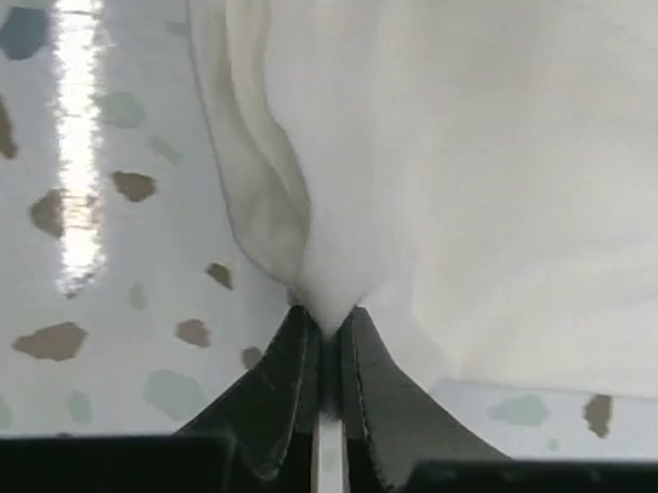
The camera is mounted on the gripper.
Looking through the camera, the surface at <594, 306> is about 224 mm away.
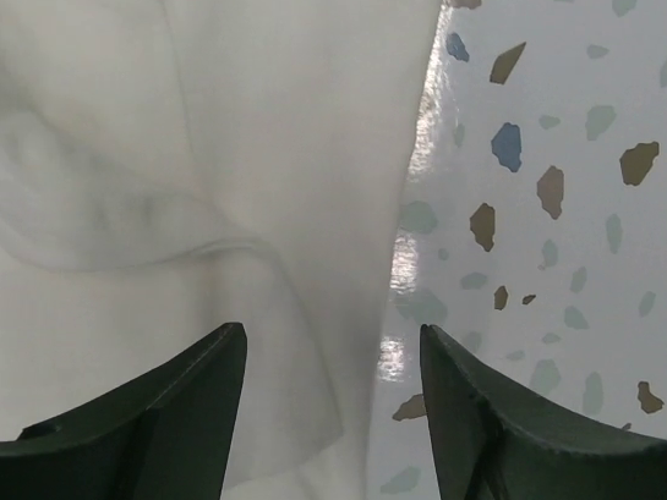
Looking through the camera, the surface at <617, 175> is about 188 mm away.
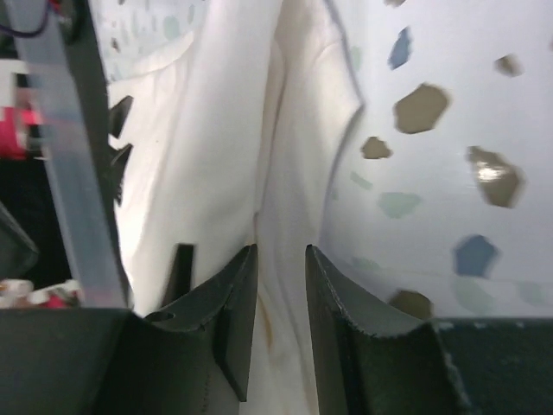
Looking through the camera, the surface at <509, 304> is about 100 mm away.
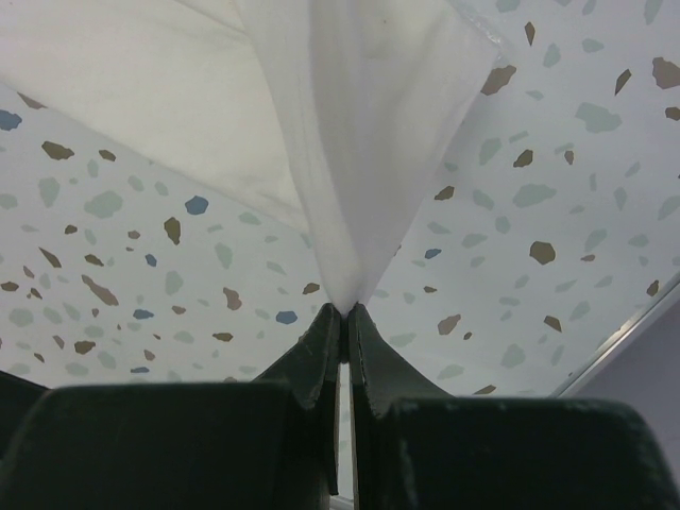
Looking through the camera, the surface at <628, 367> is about 311 mm away.
